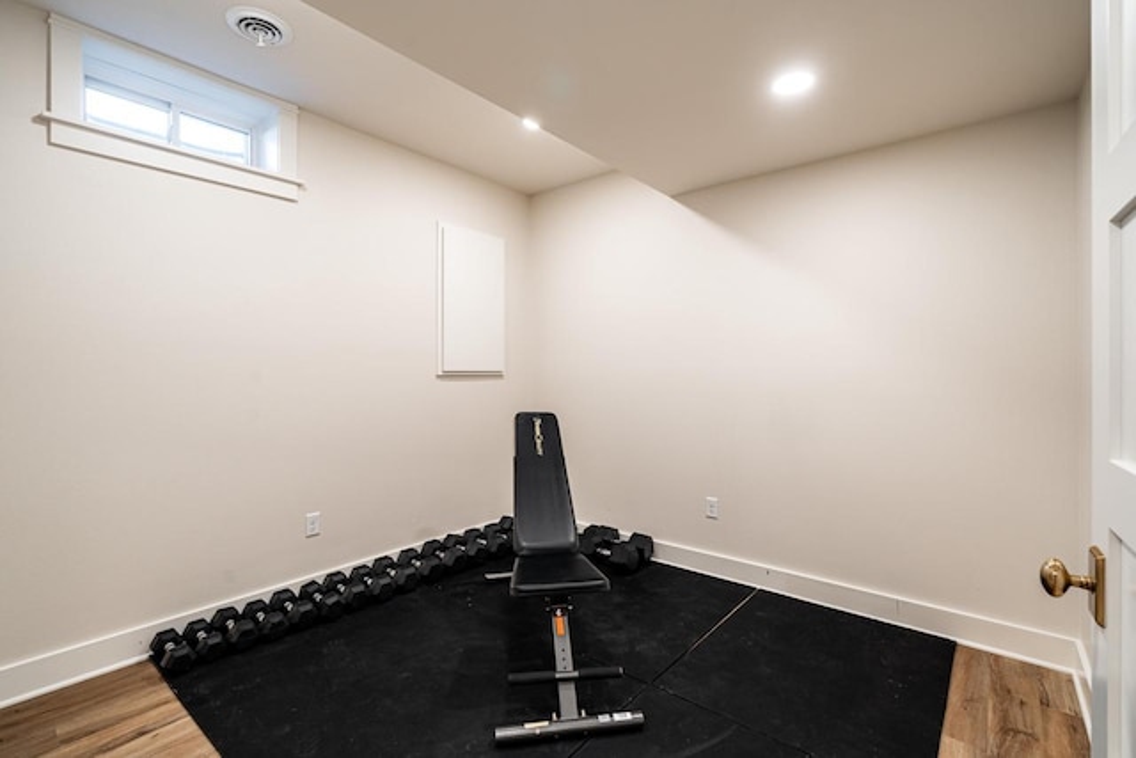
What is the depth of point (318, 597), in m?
2.578
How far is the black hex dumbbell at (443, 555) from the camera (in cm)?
314.8
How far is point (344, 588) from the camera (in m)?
2.689
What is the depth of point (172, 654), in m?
2.141
